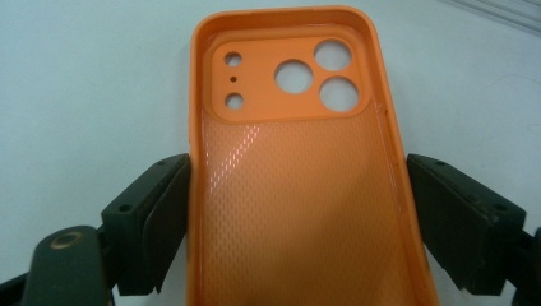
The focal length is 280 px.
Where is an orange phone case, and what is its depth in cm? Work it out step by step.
Pixel: (305, 237)
Edges: (192, 156), (403, 156)
Size in pixels = 403 - 192 = 211 px
Actual size: about 6.7 cm
Depth = focal length * actual size / size in pixels = 280 * 6.7 / 211 = 8.9 cm
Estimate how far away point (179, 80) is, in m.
0.121
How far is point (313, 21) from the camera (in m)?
0.104
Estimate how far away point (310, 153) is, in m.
0.093
